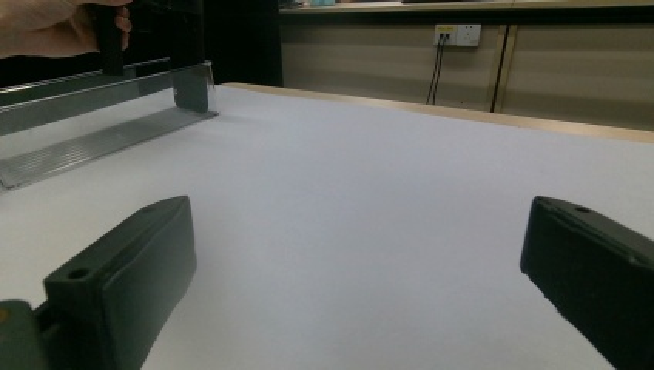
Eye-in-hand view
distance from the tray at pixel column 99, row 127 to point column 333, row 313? 0.331 m.
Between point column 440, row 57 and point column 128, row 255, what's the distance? 1.560 m.
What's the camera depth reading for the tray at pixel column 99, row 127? 0.355 m.
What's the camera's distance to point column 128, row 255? 0.063 m.
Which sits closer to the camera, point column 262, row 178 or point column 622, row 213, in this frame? Point column 622, row 213.
